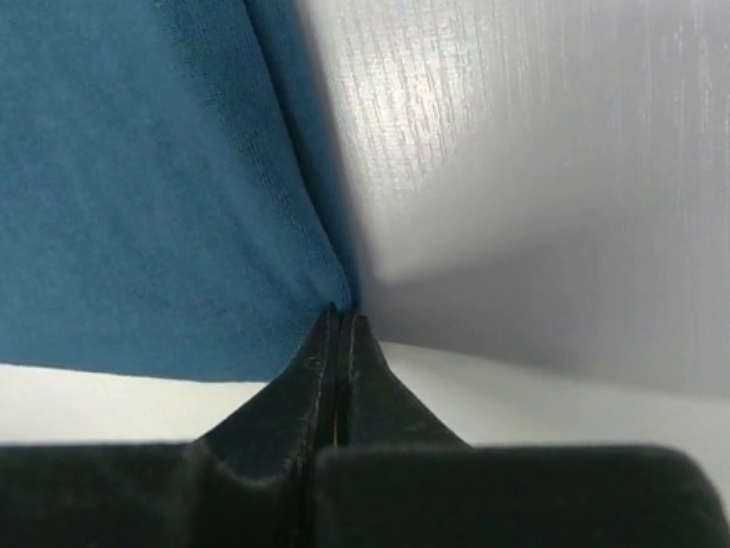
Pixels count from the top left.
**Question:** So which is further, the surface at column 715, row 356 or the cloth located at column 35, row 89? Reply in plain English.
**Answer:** The cloth located at column 35, row 89 is further away.

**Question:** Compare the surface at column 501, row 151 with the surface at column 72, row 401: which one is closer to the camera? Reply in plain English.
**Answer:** the surface at column 501, row 151

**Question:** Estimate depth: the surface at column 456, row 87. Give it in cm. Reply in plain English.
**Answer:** 10.9 cm, roughly.

